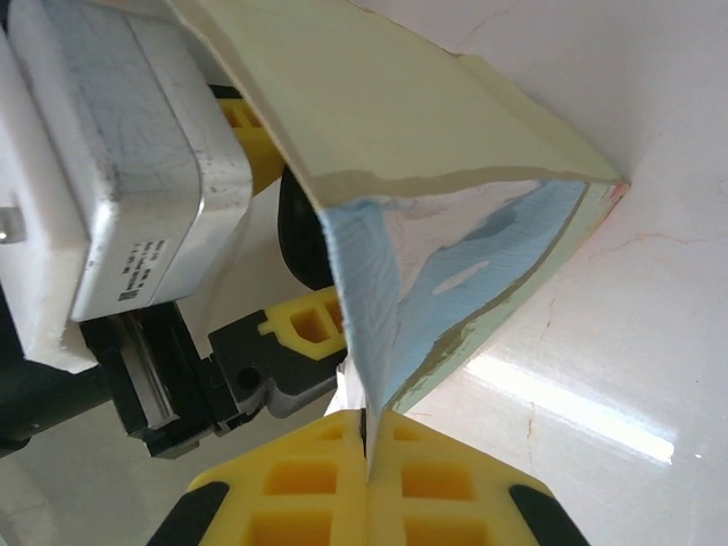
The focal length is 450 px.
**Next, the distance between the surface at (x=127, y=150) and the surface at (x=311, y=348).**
Close to 7.6 centimetres.

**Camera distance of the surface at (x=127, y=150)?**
It's about 6.1 centimetres away.

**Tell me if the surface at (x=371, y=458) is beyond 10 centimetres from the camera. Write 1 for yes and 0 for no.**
0

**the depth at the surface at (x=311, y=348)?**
About 12.5 centimetres from the camera.

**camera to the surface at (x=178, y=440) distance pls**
Estimated at 12.3 centimetres.

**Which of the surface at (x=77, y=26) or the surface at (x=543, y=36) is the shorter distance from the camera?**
The nearer one is the surface at (x=77, y=26).

